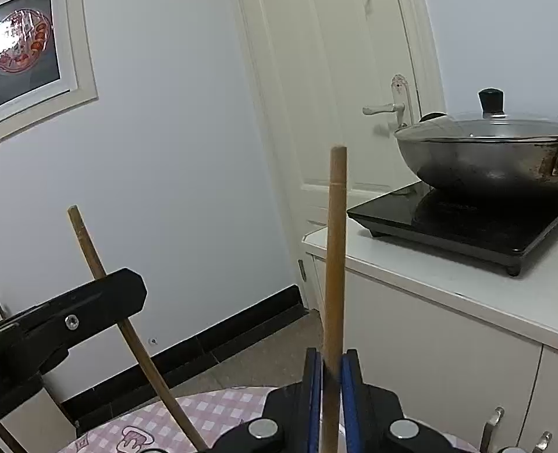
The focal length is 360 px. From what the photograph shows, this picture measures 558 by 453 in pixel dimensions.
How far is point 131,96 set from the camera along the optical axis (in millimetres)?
1356

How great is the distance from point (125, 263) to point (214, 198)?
0.487 m

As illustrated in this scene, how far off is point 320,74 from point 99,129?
0.894m

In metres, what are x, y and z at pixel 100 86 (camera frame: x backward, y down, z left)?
(-1.285, -0.594, 0.750)

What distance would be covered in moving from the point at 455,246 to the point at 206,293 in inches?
55.77

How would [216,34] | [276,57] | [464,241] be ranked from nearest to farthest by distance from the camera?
[464,241], [276,57], [216,34]

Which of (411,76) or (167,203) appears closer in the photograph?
(411,76)

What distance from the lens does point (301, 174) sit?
148.2 cm

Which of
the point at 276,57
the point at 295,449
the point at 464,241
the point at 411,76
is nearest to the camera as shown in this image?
the point at 295,449

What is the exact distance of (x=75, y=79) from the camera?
126.4 centimetres

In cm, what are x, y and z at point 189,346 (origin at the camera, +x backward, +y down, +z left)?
(-162.0, 55.9, 44.0)

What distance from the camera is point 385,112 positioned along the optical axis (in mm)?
922

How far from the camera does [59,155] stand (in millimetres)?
1256

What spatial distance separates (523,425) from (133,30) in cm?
173.2

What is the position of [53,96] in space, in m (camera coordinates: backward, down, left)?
(-1.258, -0.580, 0.979)

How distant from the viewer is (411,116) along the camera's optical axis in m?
0.876

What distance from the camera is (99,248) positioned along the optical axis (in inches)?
54.61

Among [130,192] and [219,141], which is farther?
[219,141]

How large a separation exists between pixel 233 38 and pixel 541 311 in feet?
5.352

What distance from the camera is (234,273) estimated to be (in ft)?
5.577

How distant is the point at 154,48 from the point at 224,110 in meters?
0.438

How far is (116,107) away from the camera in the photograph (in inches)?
52.52
